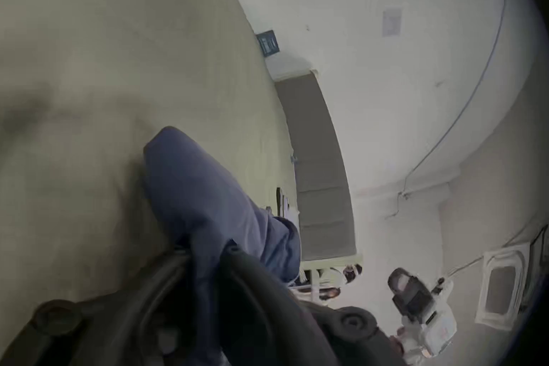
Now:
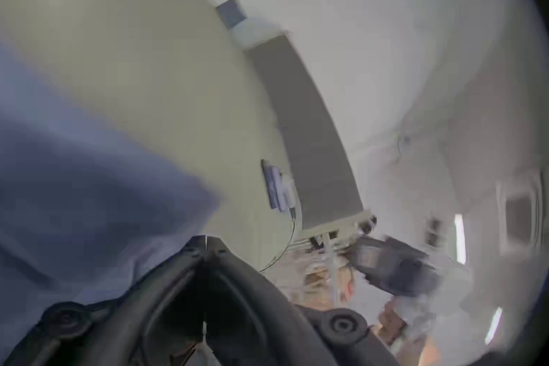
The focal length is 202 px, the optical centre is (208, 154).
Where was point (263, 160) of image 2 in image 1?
[279, 188]
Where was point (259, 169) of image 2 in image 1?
[273, 196]
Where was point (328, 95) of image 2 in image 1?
[341, 138]
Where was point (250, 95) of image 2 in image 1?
[275, 127]
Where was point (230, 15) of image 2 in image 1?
[265, 44]
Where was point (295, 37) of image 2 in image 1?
[322, 77]
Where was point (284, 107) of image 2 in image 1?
[301, 143]
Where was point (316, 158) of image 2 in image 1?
[322, 196]
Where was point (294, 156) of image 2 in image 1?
[302, 190]
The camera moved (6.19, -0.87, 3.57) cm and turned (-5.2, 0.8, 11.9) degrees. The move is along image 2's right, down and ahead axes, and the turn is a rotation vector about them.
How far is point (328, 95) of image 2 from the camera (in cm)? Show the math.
Match in image 1: (341, 138)
Lens distortion: too large to triangulate
Estimated depth ≈ 188.5 cm
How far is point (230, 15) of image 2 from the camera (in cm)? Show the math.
Match in image 1: (265, 44)
Lens distortion: too large to triangulate
Estimated depth ≈ 102.0 cm
